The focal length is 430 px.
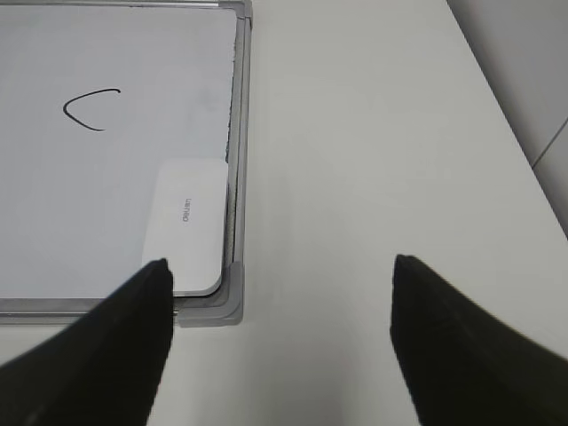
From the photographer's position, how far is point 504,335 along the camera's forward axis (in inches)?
3.22

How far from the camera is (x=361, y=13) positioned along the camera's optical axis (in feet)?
2.031

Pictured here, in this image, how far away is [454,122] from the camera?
19.26 inches

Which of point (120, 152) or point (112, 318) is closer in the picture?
point (112, 318)

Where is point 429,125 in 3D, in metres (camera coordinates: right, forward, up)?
(0.159, 0.485, 0.079)

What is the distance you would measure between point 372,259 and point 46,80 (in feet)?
1.322

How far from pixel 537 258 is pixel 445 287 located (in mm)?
342

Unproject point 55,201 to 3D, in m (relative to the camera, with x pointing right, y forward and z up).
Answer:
(-0.206, 0.393, -0.005)

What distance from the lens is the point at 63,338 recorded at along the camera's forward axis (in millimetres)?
80

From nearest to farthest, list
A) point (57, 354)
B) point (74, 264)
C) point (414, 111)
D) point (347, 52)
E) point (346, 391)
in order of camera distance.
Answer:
point (57, 354), point (346, 391), point (74, 264), point (414, 111), point (347, 52)

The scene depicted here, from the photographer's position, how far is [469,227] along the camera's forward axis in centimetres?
40.4

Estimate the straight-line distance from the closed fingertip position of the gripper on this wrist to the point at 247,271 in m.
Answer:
0.254

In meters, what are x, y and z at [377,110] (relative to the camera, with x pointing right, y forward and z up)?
(0.104, 0.497, 0.098)

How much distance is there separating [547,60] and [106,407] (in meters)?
0.535

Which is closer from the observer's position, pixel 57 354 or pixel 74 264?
pixel 57 354

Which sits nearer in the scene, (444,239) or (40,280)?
(40,280)

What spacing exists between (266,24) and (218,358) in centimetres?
44.7

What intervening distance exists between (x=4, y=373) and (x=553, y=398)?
0.082 m

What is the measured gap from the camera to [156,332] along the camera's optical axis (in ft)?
0.342

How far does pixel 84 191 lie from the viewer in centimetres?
40.1

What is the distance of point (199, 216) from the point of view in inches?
13.85

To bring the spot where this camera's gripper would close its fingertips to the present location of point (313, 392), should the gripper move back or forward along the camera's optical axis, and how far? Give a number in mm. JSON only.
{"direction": "forward", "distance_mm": 191}

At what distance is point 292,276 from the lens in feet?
1.207

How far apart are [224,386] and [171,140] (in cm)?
24.2

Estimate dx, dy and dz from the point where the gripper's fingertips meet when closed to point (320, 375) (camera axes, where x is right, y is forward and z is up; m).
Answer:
(0.027, 0.199, -0.106)

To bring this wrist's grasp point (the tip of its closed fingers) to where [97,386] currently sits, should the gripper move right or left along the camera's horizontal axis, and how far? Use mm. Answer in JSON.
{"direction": "left", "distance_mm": 30}

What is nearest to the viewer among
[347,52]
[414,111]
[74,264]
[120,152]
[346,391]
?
[346,391]
